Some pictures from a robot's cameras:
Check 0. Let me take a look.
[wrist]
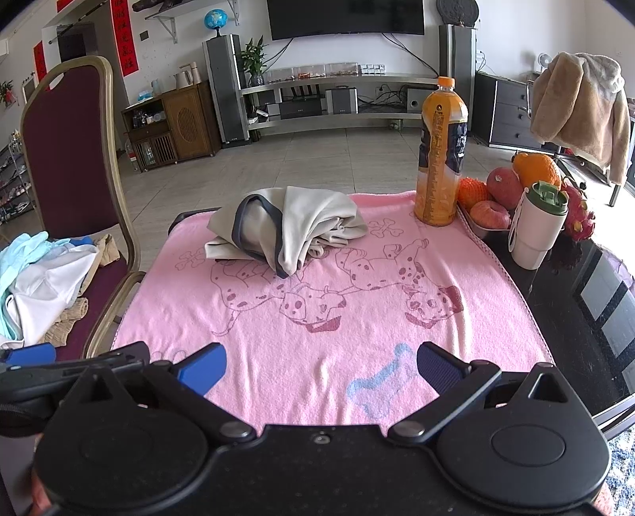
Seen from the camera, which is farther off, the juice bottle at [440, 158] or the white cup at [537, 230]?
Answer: The juice bottle
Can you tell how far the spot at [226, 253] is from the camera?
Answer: 49.2 centimeters
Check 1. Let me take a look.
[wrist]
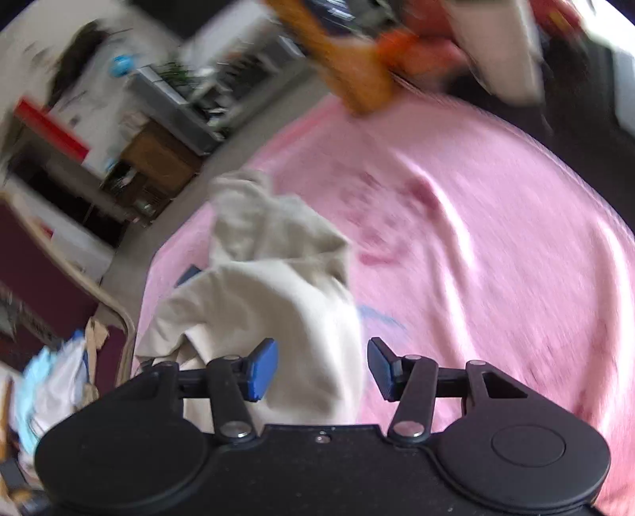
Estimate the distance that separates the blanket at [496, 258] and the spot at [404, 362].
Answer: 14.3 centimeters
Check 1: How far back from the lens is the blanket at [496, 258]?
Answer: 19.0 centimeters
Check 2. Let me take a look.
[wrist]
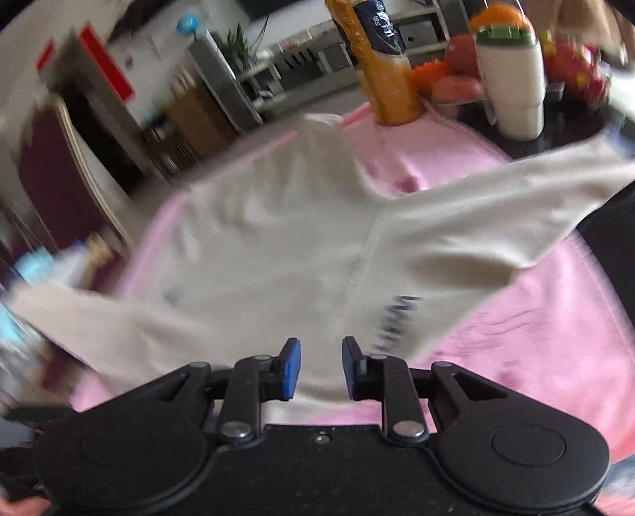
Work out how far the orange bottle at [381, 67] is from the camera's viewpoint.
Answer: 36.9 centimeters
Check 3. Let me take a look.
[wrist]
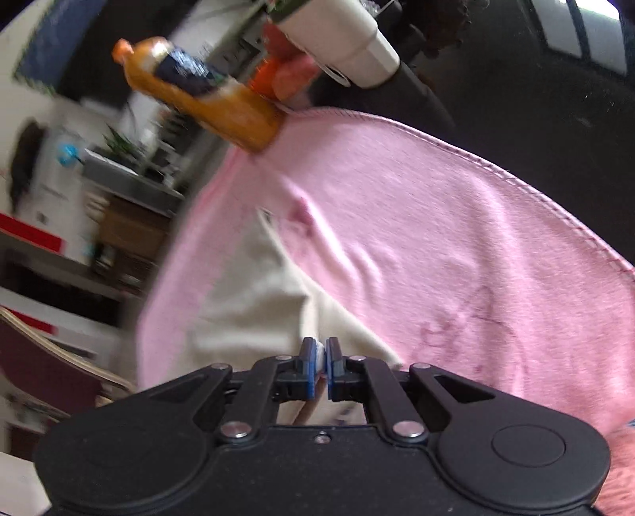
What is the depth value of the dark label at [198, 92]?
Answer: 31.7 centimeters
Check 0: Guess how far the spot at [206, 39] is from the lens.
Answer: 171.6 centimeters
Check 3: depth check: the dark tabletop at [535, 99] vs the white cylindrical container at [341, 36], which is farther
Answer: The white cylindrical container
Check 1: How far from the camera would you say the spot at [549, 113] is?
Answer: 20.3 centimeters
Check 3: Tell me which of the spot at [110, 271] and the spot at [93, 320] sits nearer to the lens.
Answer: The spot at [110, 271]
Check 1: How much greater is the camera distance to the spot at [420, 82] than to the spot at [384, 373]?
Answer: 21.1 centimeters
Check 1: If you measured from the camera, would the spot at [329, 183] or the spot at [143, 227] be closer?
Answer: The spot at [329, 183]
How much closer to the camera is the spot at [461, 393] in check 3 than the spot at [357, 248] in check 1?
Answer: 20.1 centimeters
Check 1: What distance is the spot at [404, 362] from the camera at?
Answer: 9.5 centimeters
